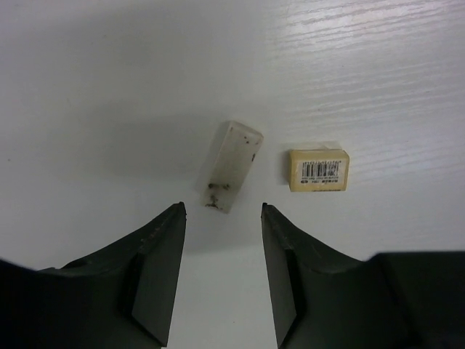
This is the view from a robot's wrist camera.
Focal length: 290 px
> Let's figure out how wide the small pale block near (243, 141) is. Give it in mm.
20 mm wide.
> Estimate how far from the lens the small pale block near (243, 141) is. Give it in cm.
About 15.6 cm from the camera.
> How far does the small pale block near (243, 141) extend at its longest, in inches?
Best guess, 2.1 in.
